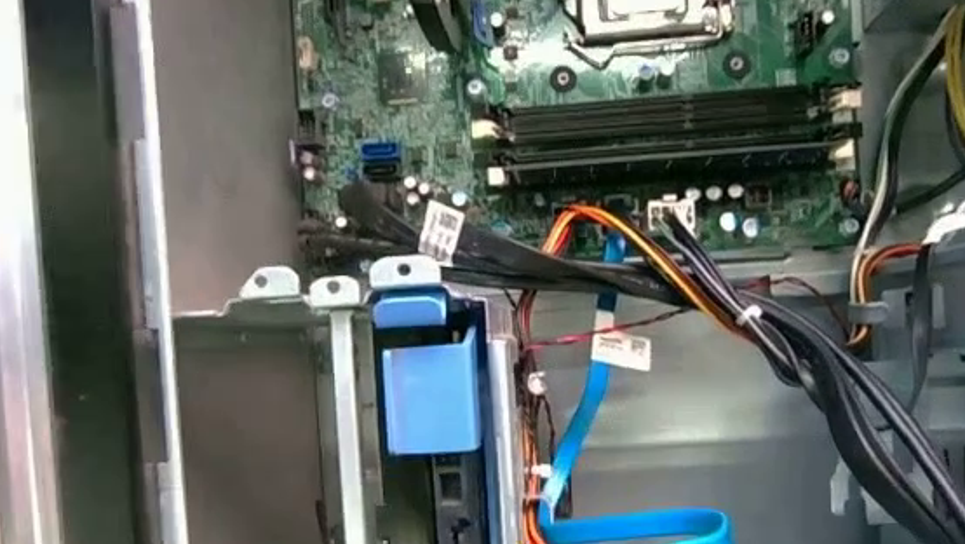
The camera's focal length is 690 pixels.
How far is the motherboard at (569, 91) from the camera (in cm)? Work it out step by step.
Real size ≈ 23.8 cm
Edges: (298, 91), (857, 91)
Apparent size = 857 - 298 = 559 px
Distance = focal length · real size / apparent size = 690 · 23.8 / 559 = 29.4 cm
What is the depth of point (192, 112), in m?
0.223
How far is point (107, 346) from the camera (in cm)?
15.6
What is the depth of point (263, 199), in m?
0.272
